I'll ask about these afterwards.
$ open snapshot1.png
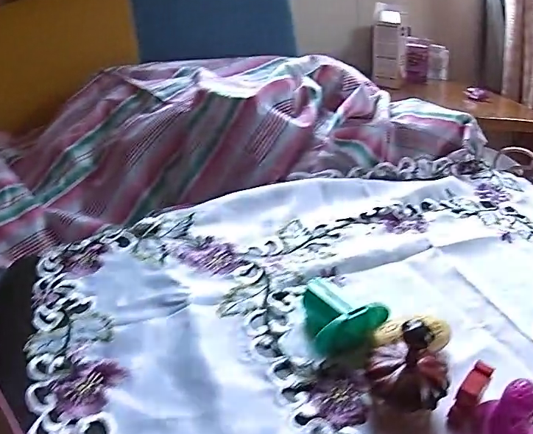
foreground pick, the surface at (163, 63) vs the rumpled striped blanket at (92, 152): rumpled striped blanket at (92, 152)
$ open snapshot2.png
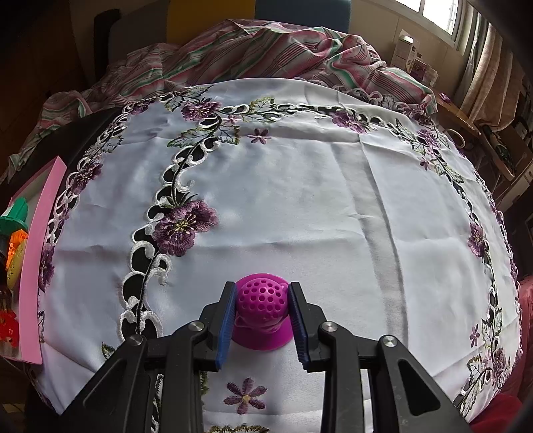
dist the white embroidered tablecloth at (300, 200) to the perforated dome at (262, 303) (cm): 11
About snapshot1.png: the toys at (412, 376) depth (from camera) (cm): 27
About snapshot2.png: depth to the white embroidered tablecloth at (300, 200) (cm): 19
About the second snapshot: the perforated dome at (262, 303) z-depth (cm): 11
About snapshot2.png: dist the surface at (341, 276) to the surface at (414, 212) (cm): 13
